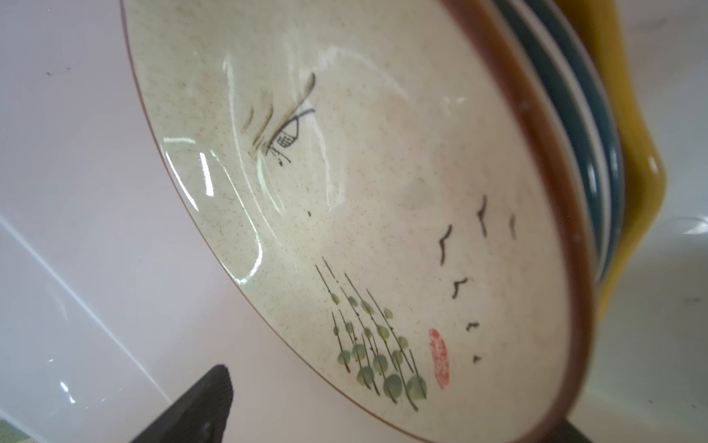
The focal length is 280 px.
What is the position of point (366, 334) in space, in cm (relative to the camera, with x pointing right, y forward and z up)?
(0.6, 13.1, -4.9)

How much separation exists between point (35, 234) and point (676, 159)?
255 mm

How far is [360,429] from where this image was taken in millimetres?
147

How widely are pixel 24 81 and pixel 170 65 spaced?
0.06m

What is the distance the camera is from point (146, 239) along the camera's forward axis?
0.17 meters

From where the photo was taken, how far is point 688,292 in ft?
0.32

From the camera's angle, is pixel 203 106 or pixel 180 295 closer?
pixel 203 106

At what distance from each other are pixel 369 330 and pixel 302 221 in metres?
0.06

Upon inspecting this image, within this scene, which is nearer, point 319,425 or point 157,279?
point 319,425

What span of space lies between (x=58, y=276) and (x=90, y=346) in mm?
44

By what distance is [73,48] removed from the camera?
11.5 centimetres

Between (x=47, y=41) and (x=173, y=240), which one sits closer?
(x=47, y=41)

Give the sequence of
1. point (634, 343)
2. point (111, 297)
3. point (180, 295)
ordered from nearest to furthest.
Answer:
1. point (634, 343)
2. point (111, 297)
3. point (180, 295)

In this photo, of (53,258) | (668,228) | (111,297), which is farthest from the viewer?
(111,297)

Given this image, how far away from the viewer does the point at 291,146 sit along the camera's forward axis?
0.354 feet

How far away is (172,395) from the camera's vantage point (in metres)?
0.18

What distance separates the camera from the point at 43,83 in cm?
11.7

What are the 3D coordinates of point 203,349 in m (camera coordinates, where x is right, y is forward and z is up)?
(-0.102, 0.191, -0.081)

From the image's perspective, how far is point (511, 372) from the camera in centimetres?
7.3

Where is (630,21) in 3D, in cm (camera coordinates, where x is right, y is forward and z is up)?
(7.6, 7.6, 5.1)

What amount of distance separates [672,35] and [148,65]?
17.3 centimetres

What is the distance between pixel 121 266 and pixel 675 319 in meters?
0.26

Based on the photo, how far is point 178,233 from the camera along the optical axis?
17.6 cm
